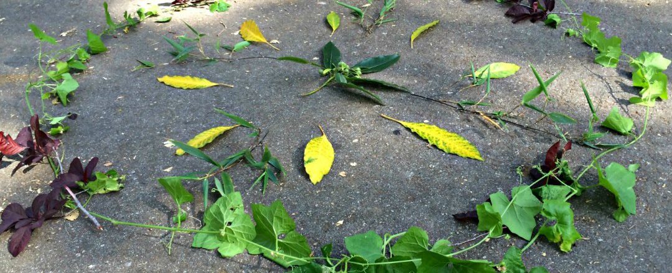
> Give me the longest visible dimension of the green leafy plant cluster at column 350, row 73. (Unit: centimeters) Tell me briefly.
Approximately 24.4cm.
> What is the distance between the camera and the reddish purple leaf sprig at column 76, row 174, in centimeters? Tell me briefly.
It's roughly 100.1cm from the lens.
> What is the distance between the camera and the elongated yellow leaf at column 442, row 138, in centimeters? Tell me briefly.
Roughly 107.8cm.
